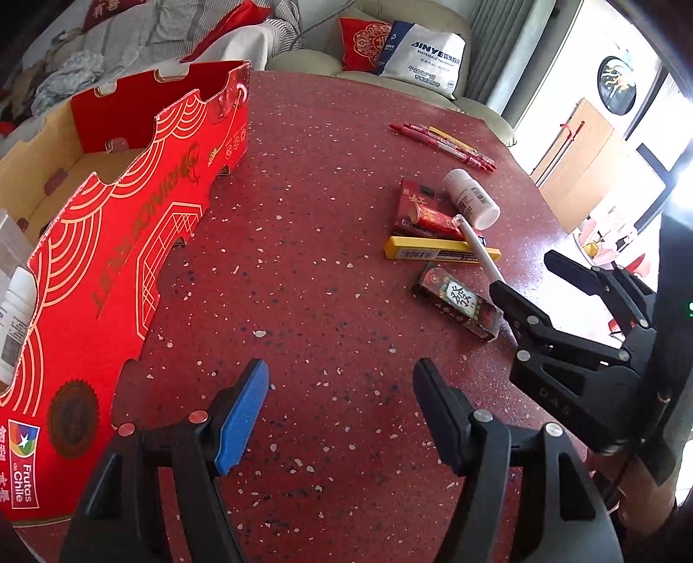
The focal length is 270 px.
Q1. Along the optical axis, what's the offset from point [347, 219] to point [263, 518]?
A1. -9.9 cm

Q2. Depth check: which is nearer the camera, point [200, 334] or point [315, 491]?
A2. Point [315, 491]

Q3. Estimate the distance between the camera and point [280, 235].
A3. 16.7 cm

